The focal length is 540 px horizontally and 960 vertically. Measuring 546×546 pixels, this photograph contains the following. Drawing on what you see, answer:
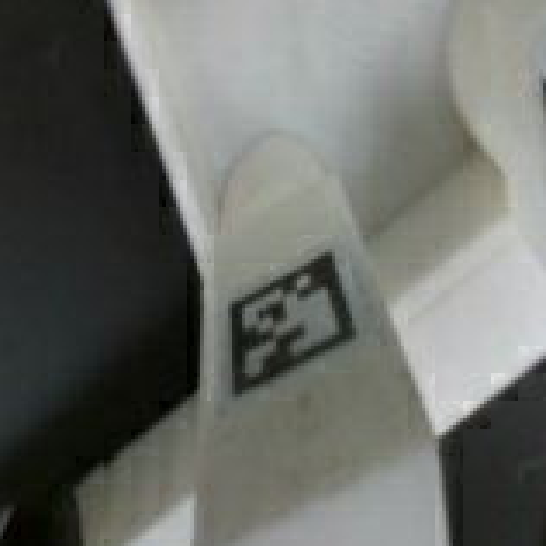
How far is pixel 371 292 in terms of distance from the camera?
8.9 cm

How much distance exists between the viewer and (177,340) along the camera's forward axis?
15.8 centimetres

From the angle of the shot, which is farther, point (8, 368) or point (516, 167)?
point (8, 368)

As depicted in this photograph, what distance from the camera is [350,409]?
7.4 centimetres

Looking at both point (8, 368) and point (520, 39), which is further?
point (8, 368)

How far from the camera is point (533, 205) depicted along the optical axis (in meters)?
0.114

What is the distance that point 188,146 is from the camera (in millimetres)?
128

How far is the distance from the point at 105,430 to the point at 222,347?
0.082m

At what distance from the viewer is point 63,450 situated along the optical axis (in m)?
0.163

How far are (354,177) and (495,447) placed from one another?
0.072 metres

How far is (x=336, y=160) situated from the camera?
0.148 meters

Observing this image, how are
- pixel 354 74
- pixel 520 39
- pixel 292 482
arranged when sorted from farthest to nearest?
pixel 354 74, pixel 520 39, pixel 292 482

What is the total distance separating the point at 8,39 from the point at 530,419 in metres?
0.163

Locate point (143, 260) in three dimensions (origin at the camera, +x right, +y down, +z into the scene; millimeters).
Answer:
(-36, -2, 152)

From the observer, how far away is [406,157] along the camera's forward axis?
5.90 inches

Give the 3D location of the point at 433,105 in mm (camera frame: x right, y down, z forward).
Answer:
(44, -26, 147)

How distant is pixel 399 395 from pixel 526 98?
0.056 metres

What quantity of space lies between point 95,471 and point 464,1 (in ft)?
0.416

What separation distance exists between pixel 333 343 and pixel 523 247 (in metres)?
0.068

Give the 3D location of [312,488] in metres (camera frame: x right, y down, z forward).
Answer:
(0.005, 0.015, 0.067)

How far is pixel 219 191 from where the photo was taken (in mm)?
147

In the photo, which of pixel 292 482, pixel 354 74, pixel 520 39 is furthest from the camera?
pixel 354 74

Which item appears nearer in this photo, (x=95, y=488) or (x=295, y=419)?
(x=295, y=419)
